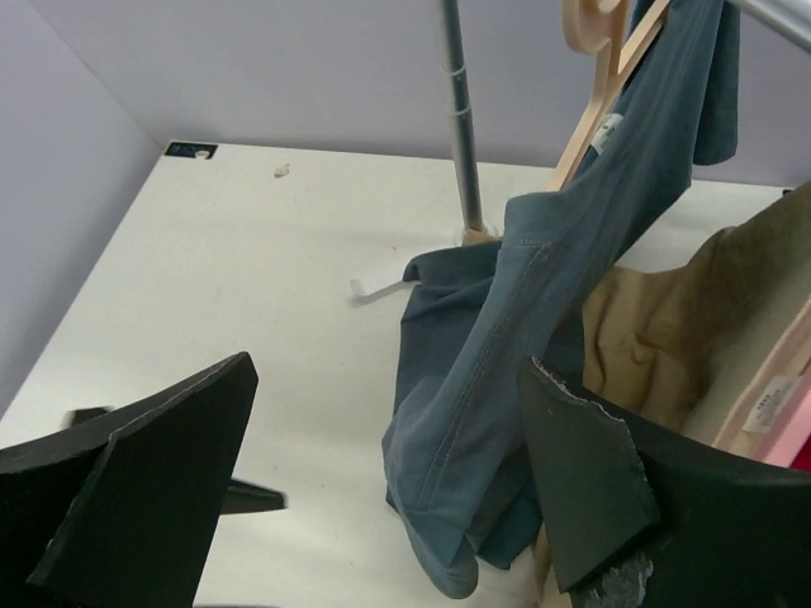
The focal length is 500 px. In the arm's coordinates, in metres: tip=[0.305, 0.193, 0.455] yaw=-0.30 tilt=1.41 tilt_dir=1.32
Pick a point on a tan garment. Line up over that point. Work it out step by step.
Tan garment: pixel (688, 342)
Spot straight below the gripper: (442, 449)
Gap right in the picture ≈ 0.203 m
Gap up in the picture ≈ 0.153 m
Picture right, in the arm's axes = (cos(yaw), sin(yaw)) = (cos(-0.30), sin(-0.30)) = (0.955, -0.296)
Picture up, in the arm's axes = (-sin(yaw), cos(yaw)) = (0.296, 0.955)
Move = gap right × picture right + gap up × picture up = 0.203 × (0.955, -0.296) + 0.153 × (0.296, 0.955) = (0.239, 0.086) m
Target = tip + move = (0.305, 0.193) + (0.239, 0.086) = (0.544, 0.279) m
Distance to move = √(0.239² + 0.086²) = 0.254 m
Lined up before moving (within 0.02 m)? 0.254 ≥ 0.02, so no
